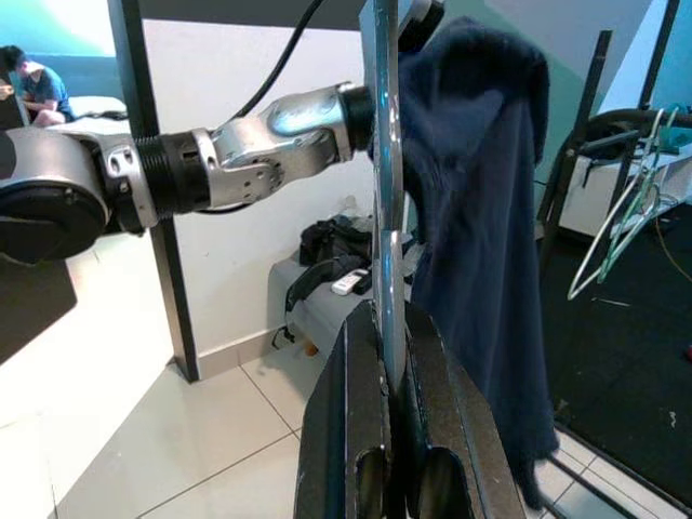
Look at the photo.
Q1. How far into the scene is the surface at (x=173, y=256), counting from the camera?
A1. 38.4 inches

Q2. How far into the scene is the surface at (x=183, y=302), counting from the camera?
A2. 40.0 inches

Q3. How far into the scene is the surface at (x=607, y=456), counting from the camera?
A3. 44.7 inches

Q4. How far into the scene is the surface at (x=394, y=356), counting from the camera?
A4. 3.1 inches

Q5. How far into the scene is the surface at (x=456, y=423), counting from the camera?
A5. 2.7 inches

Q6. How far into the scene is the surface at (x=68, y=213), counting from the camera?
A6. 10.1 inches

